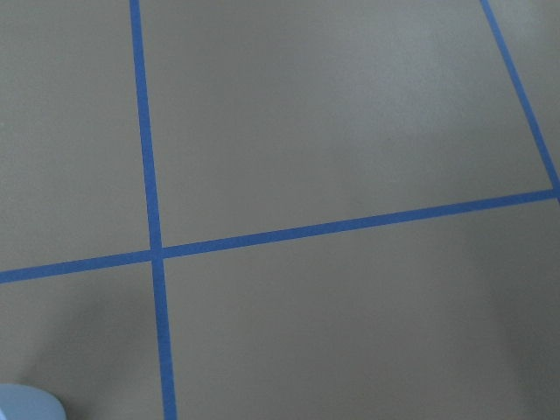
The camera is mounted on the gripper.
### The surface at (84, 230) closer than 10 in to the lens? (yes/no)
no

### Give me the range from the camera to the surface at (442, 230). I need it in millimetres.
around 388 mm

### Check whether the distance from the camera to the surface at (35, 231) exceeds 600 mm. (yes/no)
no

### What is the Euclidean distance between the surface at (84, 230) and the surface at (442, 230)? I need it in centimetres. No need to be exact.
around 33 cm

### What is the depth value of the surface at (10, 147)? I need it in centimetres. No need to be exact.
around 37 cm

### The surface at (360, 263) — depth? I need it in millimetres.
around 371 mm

